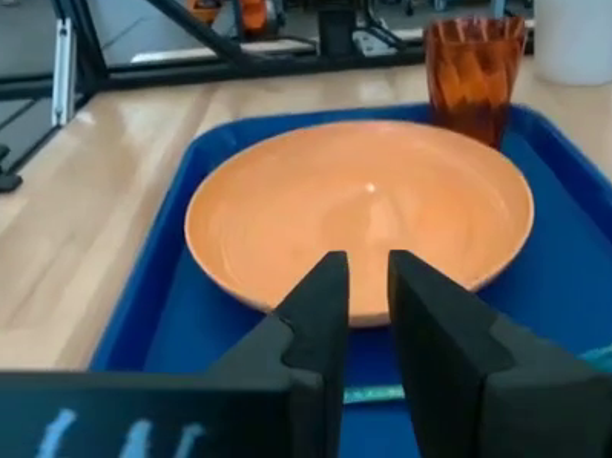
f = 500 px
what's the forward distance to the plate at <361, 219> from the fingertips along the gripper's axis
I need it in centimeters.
25.8 centimeters.

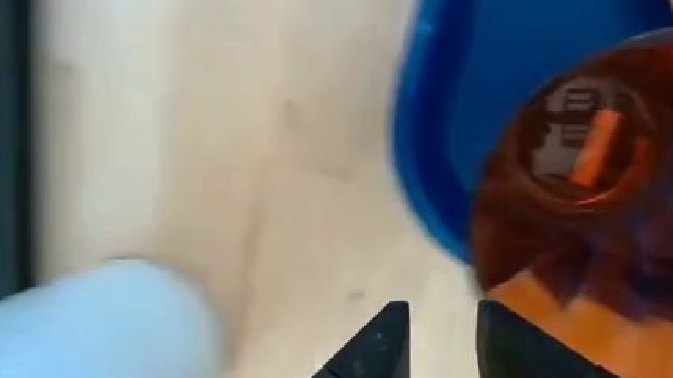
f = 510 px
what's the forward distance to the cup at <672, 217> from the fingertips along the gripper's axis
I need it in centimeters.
1.6 centimeters.

